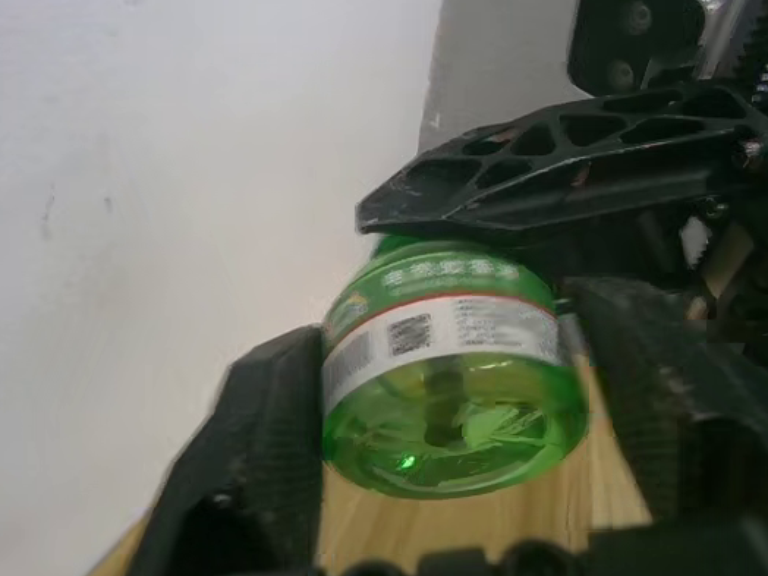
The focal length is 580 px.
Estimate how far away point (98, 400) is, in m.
0.26
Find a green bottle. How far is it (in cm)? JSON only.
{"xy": [452, 390], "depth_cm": 8.5}
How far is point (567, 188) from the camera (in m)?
0.10
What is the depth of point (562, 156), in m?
0.10
